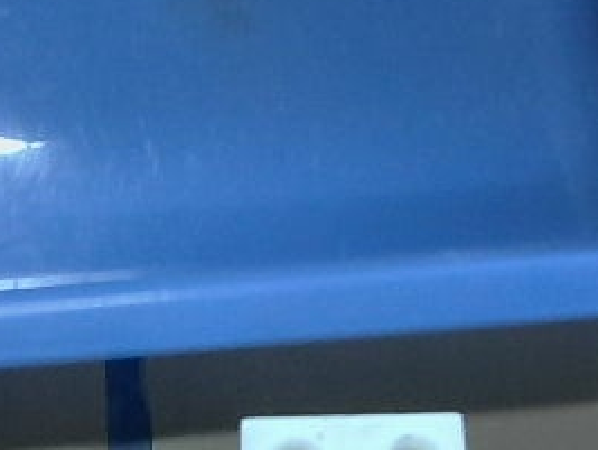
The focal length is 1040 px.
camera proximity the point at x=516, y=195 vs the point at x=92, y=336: The point at x=92, y=336
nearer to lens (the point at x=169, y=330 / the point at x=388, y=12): The point at x=169, y=330
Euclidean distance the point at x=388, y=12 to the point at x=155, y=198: 81 millimeters
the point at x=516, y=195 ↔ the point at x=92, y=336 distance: 113 millimeters
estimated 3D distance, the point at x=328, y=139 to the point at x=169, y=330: 74 millimeters
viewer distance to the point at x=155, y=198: 263 millimeters
